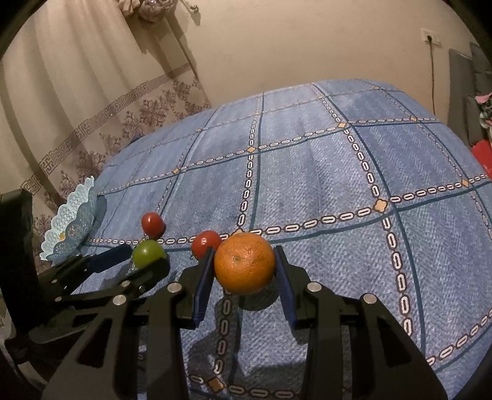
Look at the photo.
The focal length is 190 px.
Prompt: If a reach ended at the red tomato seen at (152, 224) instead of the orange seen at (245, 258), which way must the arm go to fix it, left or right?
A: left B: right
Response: B

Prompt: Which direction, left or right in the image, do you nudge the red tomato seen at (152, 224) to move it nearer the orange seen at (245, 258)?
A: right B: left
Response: A

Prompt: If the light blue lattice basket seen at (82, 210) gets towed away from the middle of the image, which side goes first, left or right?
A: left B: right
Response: A

